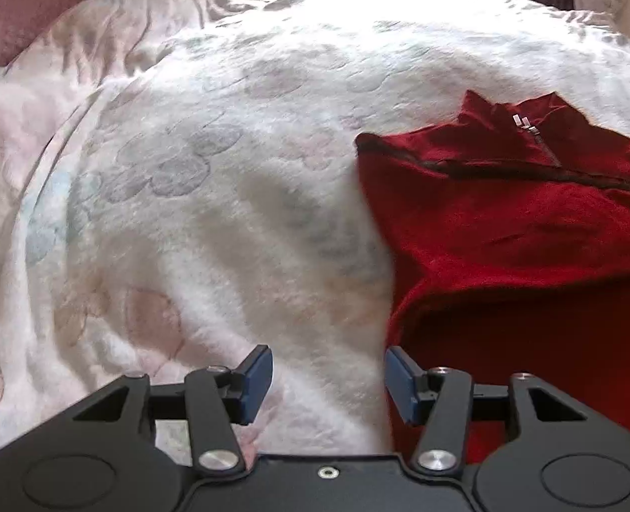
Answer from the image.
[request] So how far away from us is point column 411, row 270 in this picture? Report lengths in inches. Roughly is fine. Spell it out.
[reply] ten inches
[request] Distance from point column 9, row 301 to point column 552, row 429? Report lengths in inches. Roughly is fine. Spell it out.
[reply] sixteen inches
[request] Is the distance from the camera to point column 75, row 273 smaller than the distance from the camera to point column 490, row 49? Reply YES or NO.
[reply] YES
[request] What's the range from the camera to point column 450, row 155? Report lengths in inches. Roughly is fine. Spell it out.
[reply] fifteen inches
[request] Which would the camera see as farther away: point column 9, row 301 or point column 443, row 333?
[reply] point column 9, row 301
